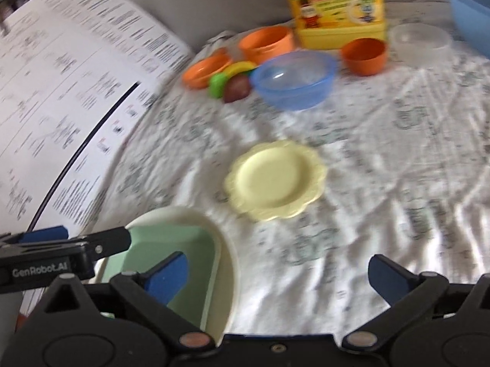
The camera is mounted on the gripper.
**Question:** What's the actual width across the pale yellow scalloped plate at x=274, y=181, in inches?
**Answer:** roughly 4.0 in

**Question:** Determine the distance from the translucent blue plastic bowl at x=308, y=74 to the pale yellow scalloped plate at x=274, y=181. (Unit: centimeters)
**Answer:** roughly 17.0 cm

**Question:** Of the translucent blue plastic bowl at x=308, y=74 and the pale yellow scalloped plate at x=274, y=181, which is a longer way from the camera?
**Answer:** the translucent blue plastic bowl

